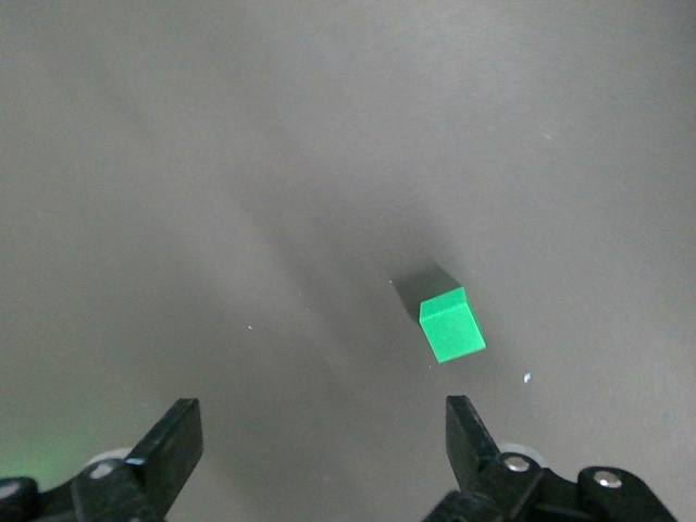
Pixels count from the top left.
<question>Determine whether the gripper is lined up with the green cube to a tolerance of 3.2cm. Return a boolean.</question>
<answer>false</answer>
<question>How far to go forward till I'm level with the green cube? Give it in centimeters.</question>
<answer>12.3cm</answer>
